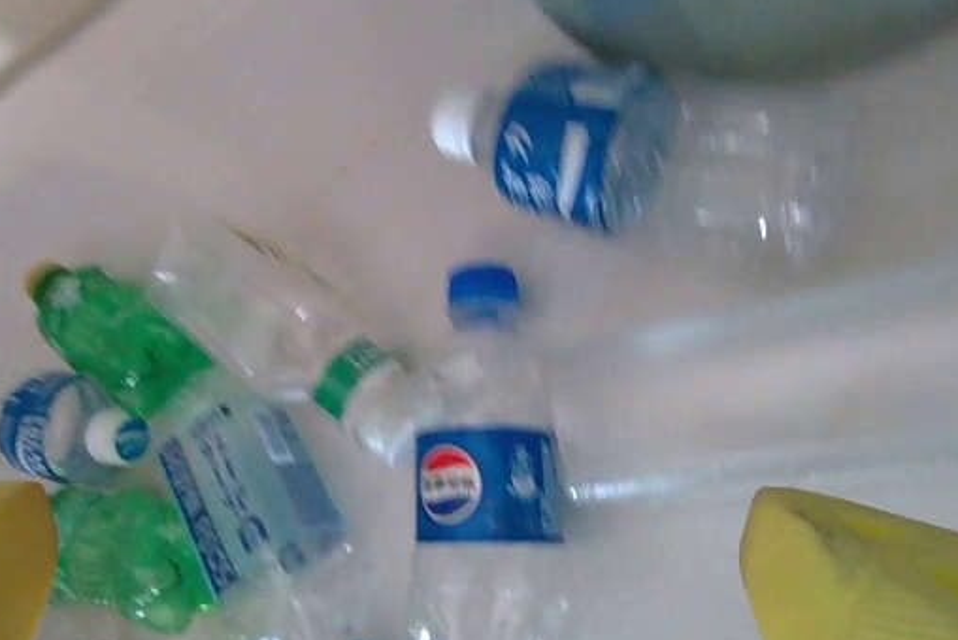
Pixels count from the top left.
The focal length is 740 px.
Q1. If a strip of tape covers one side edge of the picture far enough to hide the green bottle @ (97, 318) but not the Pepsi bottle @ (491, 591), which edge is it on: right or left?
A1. left

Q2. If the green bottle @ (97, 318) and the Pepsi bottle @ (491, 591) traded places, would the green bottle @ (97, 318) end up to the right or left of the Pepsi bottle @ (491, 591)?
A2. right

